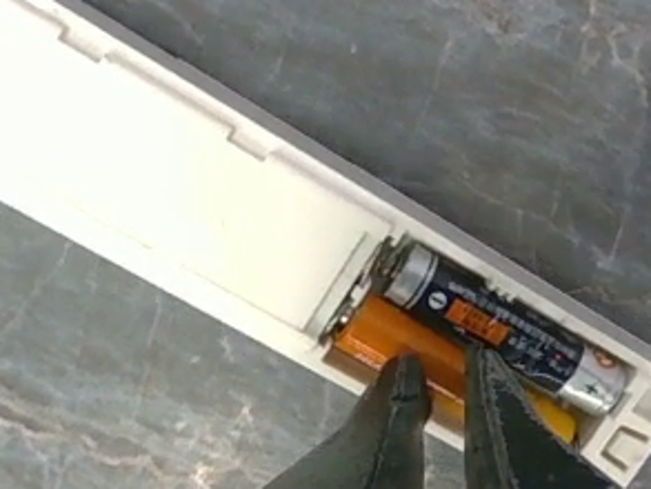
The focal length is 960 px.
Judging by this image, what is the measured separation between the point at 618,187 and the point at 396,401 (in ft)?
0.232

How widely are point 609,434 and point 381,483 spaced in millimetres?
74

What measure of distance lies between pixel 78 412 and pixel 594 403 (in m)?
0.090

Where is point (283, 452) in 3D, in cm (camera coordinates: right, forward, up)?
(-0.7, 17.9, -3.8)

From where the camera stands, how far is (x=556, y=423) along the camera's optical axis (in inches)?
6.05

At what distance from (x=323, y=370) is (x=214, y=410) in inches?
1.35

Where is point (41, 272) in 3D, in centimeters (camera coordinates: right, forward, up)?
(-4.7, 17.0, -0.5)

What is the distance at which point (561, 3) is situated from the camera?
0.525 feet

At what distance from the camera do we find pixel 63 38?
138 mm

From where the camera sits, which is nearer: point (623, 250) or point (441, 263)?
point (441, 263)

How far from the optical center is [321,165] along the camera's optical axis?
14.3 cm

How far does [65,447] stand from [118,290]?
0.103 feet

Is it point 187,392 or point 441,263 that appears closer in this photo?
point 441,263

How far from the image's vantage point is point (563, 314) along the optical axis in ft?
0.492

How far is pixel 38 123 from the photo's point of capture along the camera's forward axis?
14.0cm

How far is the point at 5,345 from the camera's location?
0.569 ft

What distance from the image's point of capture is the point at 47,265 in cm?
17.0

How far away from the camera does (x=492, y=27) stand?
0.528ft

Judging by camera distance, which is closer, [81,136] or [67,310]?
[81,136]

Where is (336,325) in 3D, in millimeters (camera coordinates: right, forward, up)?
(2, 149, -13)
